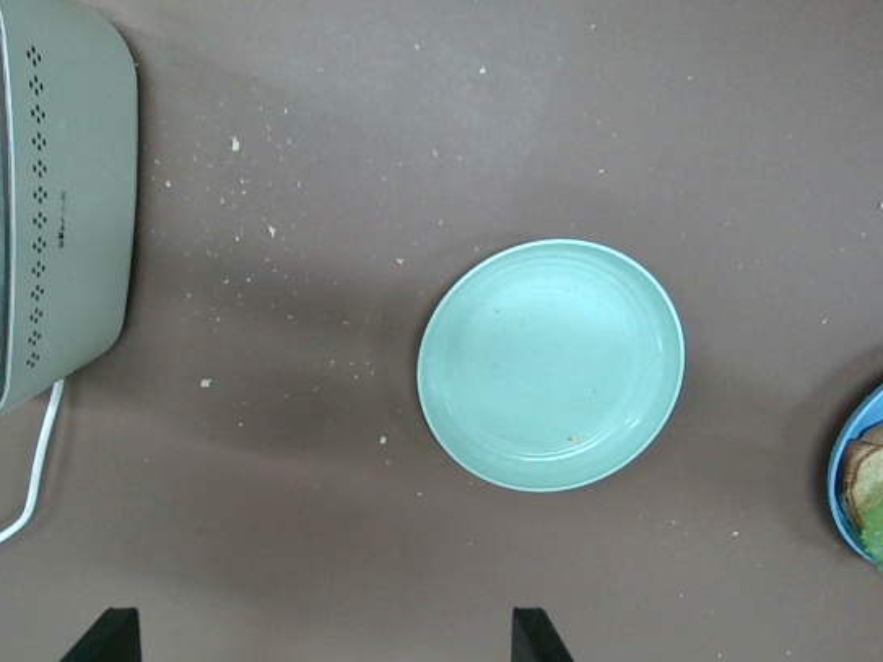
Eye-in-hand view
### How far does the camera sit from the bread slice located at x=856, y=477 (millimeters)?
It's about 488mm away.

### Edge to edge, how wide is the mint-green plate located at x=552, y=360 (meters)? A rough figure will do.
0.20m, roughly.

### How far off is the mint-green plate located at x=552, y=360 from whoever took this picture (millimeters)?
About 488mm.

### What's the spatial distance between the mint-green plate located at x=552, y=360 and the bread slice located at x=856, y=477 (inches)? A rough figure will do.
Close to 10in.

